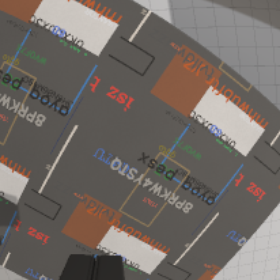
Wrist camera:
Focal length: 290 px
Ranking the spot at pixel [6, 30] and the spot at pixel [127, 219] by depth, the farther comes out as the spot at pixel [127, 219].
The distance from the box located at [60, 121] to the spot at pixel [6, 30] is 4 centimetres.
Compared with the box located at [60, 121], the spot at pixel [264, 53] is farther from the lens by 5 centimetres.
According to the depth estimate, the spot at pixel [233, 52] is 16 centimetres from the camera.
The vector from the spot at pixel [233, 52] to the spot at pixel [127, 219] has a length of 11 centimetres.
